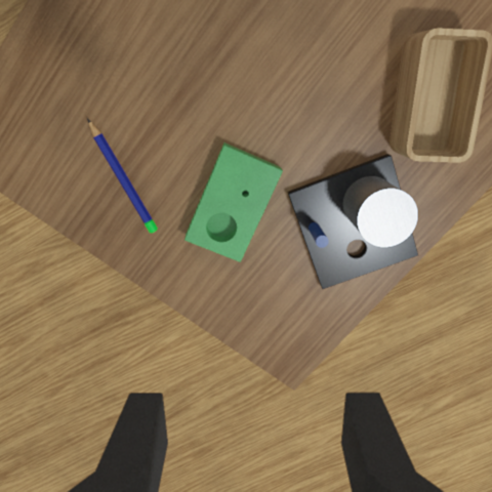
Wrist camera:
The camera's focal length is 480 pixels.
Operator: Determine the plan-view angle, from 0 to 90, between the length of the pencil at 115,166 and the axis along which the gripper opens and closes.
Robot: Approx. 64°.
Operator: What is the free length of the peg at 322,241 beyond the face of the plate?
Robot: Approx. 0.03 m.
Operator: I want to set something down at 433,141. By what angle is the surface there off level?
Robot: Approx. 0°.
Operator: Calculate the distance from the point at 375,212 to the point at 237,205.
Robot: Approx. 0.10 m.
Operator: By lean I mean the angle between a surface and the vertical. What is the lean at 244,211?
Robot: Approx. 90°.
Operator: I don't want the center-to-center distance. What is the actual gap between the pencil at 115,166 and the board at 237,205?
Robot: Approx. 0.02 m.
